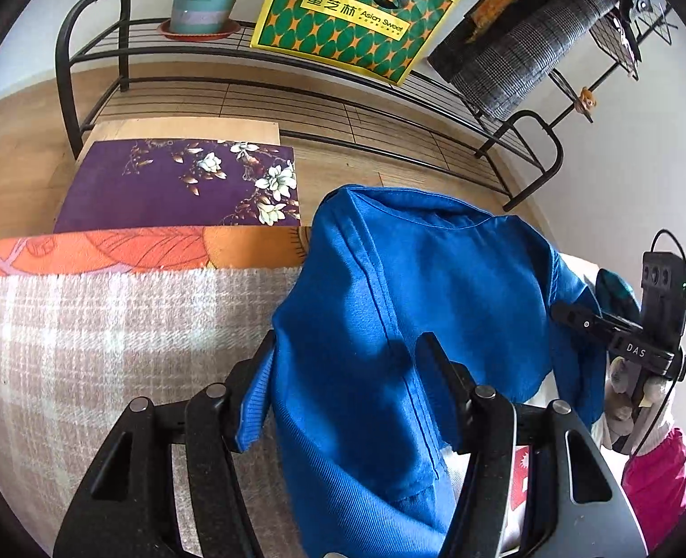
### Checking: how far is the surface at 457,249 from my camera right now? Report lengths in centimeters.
Looks like 18.7 centimeters.

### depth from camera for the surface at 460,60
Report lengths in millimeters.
Roughly 449 millimeters.

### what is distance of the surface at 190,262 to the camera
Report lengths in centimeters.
13.2 centimeters.

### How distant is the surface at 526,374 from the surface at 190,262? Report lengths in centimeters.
Somewhere around 22.5 centimeters.

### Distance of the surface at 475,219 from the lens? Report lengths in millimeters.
The camera is 216 millimeters from the surface at 475,219.

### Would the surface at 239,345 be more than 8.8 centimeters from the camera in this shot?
Yes.

